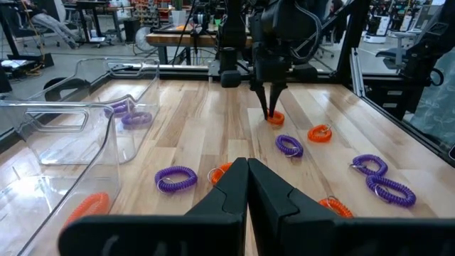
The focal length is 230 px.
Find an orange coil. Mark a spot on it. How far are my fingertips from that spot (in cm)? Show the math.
Where the fingertips would meet: pixel (250, 170), depth ≈ 11.0 cm
Orange coil: pixel (320, 134), depth ≈ 42.9 cm
Ahead = object depth - fingertip depth = 42.9 - 11.0 = 31.9 cm
Right of the fingertips ≈ 15.9 cm
Down from the fingertips ≈ -1.3 cm
Total distance = sqrt(ahead^2 + right^2 + down^2) = sqrt(31.9^2 + 15.9^2 + (-1.3)^2) = 35.7 cm
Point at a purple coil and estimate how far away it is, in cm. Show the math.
Position in the image: (169, 188)
Opposite edges: (156, 183), (194, 173)
Apparent size = sqrt((194 - 156)^2 + (183 - 173)^2) = 39 px
Physical size ≈ 5.1 cm
Depth = focal length * physical size / apparent size = 230 * 5.1 / 39 = 30.1 cm
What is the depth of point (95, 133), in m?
0.30
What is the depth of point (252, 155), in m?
0.37
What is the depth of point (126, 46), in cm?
393.3
